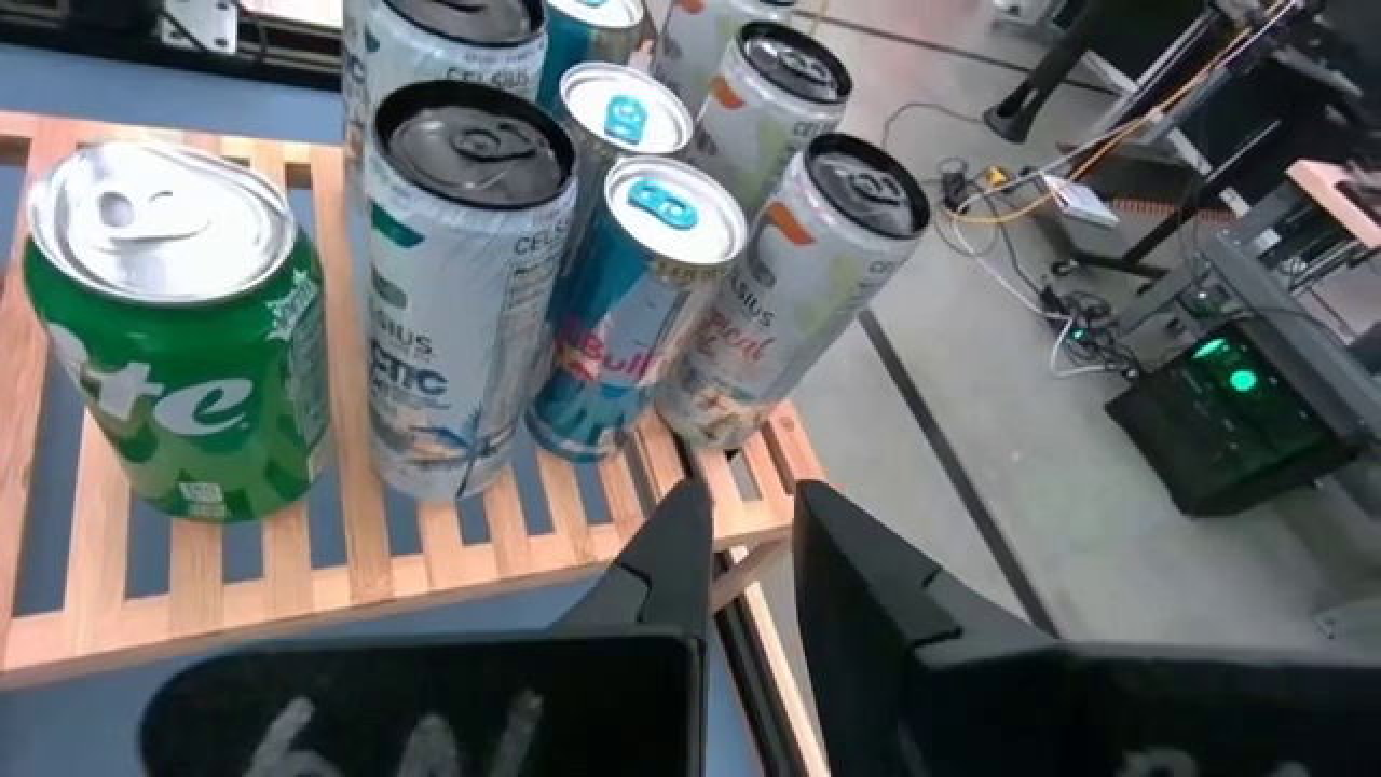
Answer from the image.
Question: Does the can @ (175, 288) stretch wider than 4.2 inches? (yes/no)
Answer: No.

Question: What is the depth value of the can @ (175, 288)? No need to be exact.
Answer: 16 centimeters.

